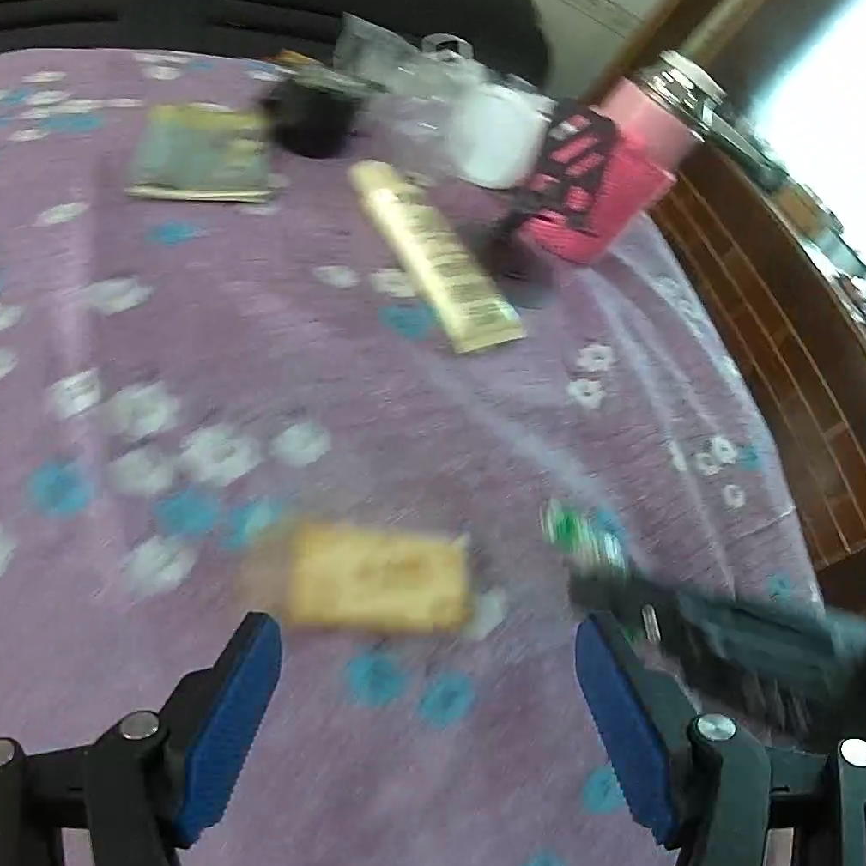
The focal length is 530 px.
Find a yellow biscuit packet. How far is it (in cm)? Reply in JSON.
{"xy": [378, 579], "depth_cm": 17.5}
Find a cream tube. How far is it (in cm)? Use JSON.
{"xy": [433, 257], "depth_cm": 26.7}
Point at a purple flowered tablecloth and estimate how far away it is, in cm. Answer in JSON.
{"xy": [107, 403], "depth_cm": 17.2}
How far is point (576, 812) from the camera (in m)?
0.185
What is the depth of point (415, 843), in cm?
15.6
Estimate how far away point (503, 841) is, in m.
0.168
